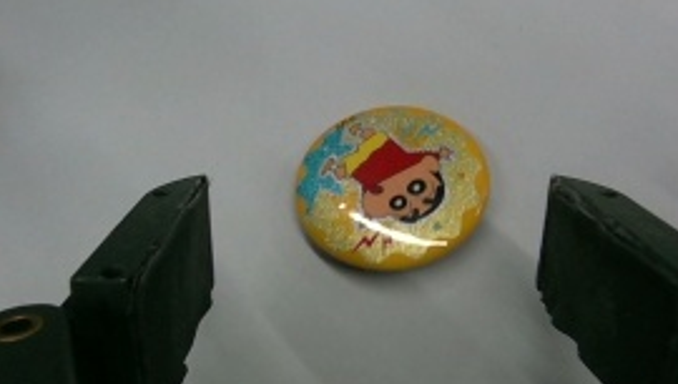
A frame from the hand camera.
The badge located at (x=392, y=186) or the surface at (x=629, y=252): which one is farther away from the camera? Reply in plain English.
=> From the camera's viewpoint, the farther of the badge located at (x=392, y=186) and the surface at (x=629, y=252) is the badge located at (x=392, y=186).
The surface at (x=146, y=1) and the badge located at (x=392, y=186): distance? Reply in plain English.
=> Taking depth into account, the surface at (x=146, y=1) and the badge located at (x=392, y=186) are 108 millimeters apart.
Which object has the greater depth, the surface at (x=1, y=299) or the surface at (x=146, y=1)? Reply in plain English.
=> Of the surface at (x=1, y=299) and the surface at (x=146, y=1), the camera is farther from the surface at (x=146, y=1).
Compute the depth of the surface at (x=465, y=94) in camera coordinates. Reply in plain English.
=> The surface at (x=465, y=94) sits 141 millimeters from the camera.
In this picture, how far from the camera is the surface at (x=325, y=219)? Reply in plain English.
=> From the viewpoint of this photo, the surface at (x=325, y=219) is 121 millimeters away.
